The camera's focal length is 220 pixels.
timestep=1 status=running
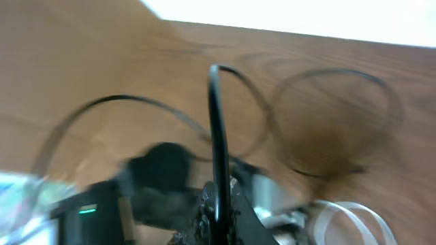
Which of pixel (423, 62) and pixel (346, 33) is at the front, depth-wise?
pixel (423, 62)

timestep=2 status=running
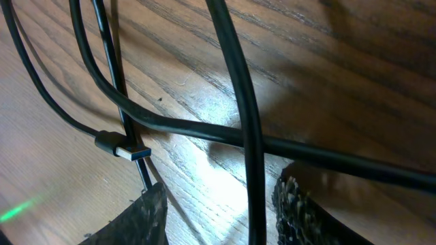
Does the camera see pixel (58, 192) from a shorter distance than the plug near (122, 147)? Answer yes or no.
no

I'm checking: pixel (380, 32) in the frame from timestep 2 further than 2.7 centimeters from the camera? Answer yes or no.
yes

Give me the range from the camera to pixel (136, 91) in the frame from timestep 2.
11.7 centimeters

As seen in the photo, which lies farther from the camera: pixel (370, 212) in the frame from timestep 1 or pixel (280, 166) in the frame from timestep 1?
pixel (280, 166) in the frame from timestep 1

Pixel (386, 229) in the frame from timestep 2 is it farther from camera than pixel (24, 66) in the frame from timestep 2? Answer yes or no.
no

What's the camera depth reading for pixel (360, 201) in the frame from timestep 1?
37.4 centimeters

